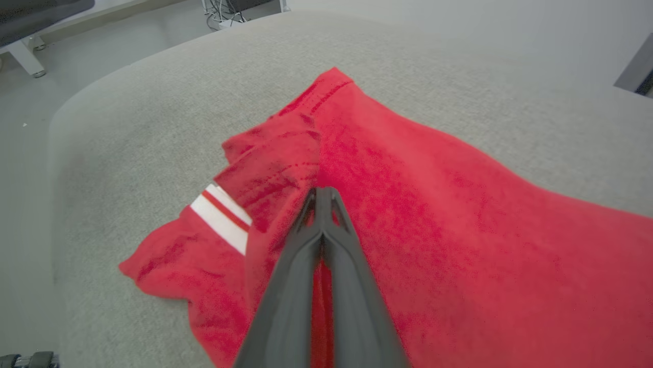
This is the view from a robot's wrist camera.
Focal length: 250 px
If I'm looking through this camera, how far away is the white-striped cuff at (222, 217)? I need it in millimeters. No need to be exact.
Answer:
~132 millimeters
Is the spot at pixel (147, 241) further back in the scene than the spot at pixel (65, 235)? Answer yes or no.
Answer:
no
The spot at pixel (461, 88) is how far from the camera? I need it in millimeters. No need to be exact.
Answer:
~219 millimeters
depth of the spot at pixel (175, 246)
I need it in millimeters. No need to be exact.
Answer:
~128 millimeters
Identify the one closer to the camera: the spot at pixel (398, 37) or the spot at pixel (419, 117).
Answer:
the spot at pixel (419, 117)
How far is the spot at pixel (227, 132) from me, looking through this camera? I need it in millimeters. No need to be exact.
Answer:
~193 millimeters
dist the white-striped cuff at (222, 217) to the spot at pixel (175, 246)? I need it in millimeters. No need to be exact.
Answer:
~27 millimeters
